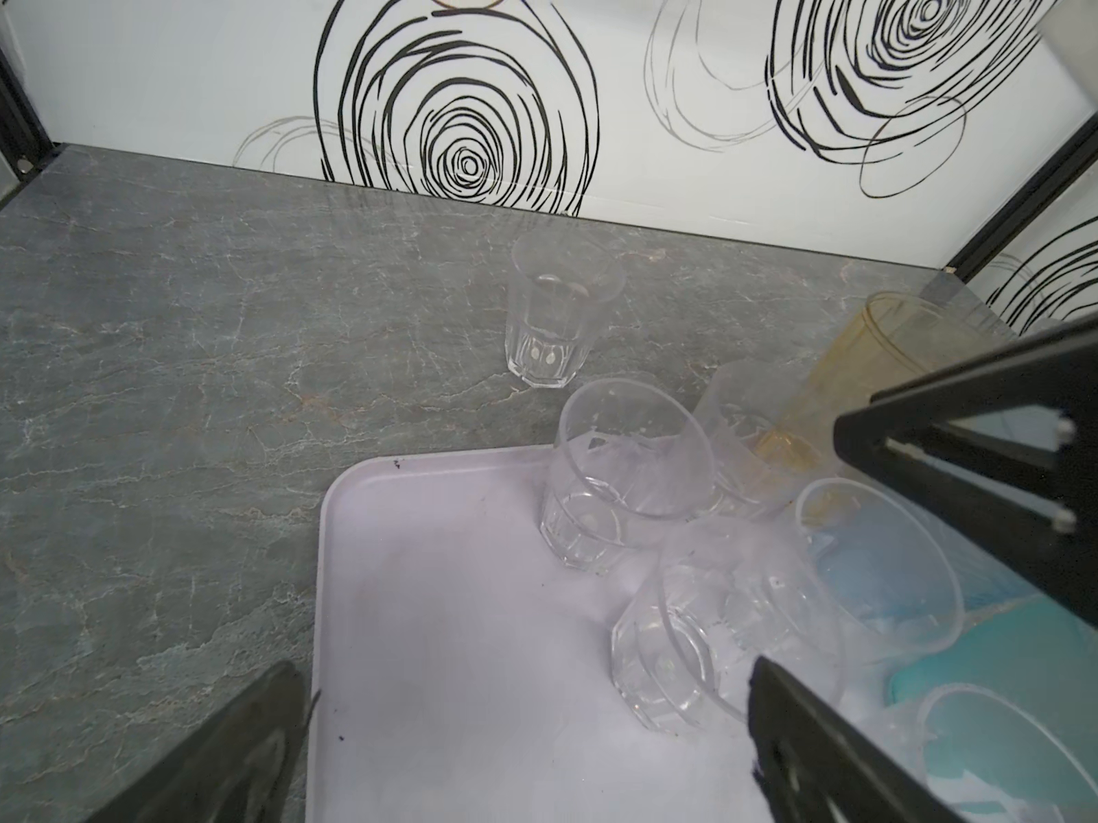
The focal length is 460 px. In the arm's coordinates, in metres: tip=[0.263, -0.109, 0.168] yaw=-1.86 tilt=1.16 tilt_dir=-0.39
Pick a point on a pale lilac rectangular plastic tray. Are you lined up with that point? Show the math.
Pale lilac rectangular plastic tray: pixel (474, 718)
Going straight down, the gripper lands at: (448, 764)
Offset right in the image ~ 0.011 m
Offset up in the image ~ 0.018 m
Image right, in the arm's axes = (cos(yaw), sin(yaw)) = (cos(-1.86), sin(-1.86)) = (-0.285, -0.958)
Image up, in the arm's axes = (-sin(yaw), cos(yaw)) = (0.958, -0.285)
Move = offset right * image right + offset up * image up = 0.011 * (-0.285, -0.958) + 0.018 * (0.958, -0.285) = (0.014, -0.016) m
Goal = tip + move = (0.263, -0.109) + (0.014, -0.016) = (0.277, -0.125) m
Length of the move = sqrt(0.014**2 + (-0.016)**2) = 0.021 m
Lined up (within 0.02 m)? 0.021 >= 0.02, so no
